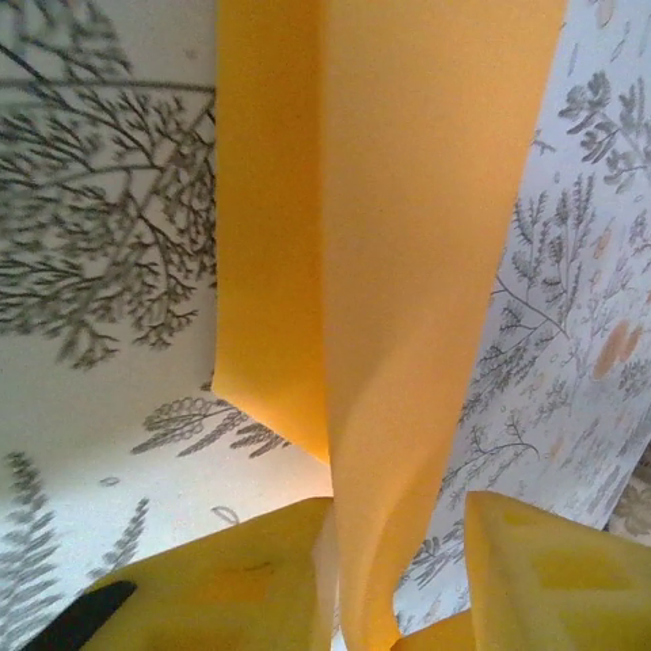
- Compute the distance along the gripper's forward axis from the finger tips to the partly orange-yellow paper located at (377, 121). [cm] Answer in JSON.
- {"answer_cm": 3.5}
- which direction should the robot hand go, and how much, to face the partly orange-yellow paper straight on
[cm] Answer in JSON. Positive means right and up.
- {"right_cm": -0.5, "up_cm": 6.3}
